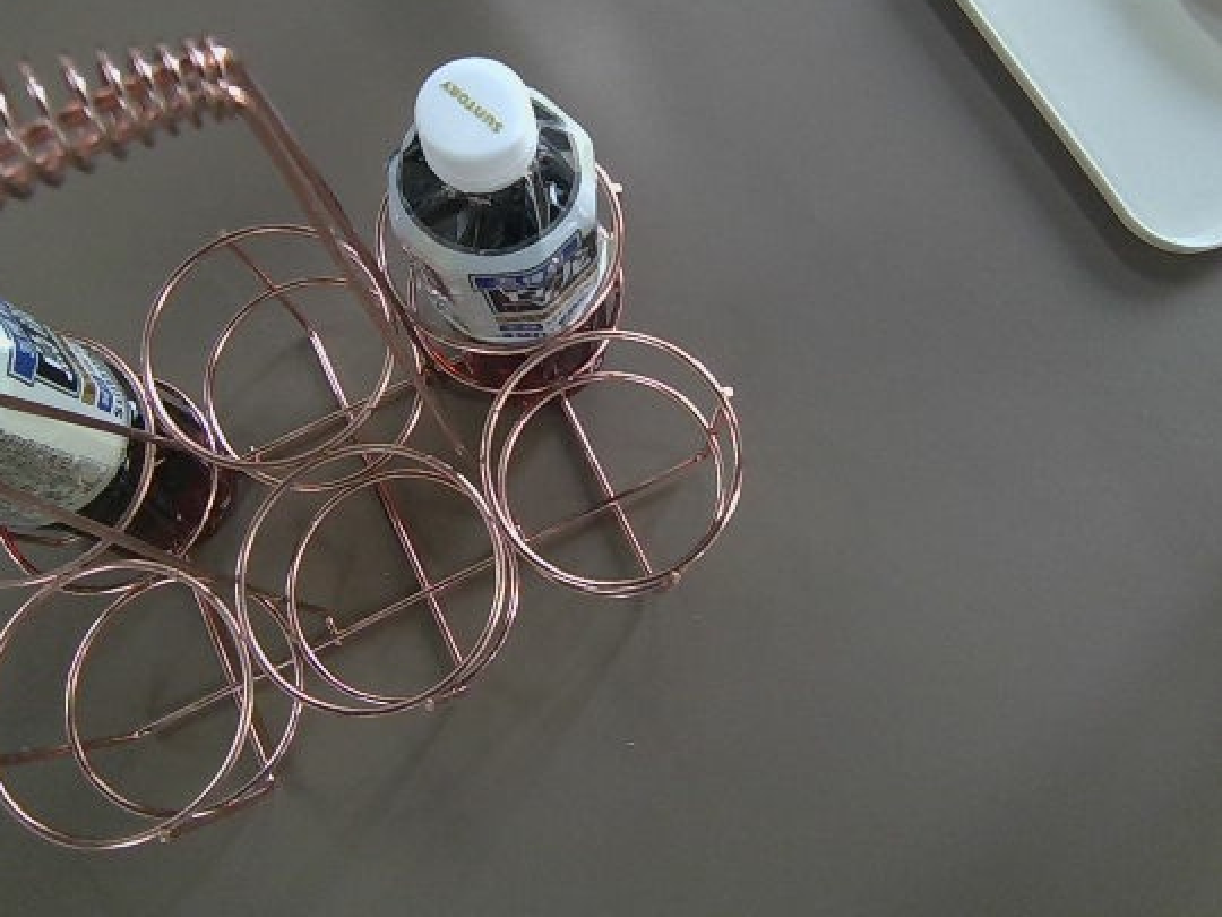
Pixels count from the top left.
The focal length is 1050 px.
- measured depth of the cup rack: 433mm
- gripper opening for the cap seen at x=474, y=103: 30mm
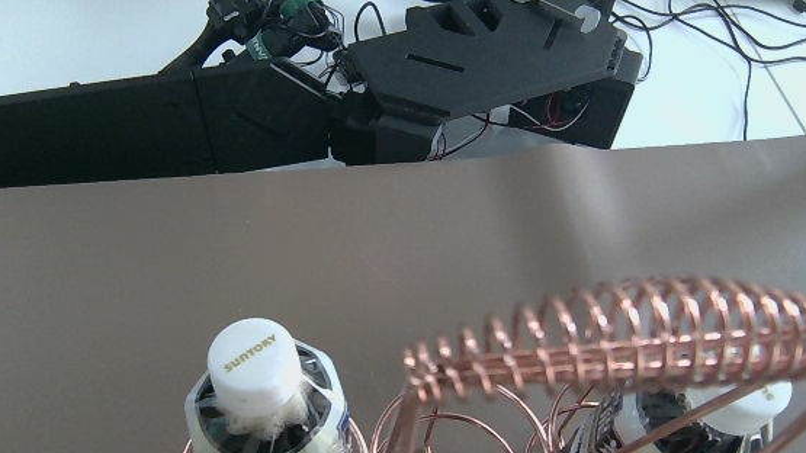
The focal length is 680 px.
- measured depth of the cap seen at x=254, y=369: 227mm
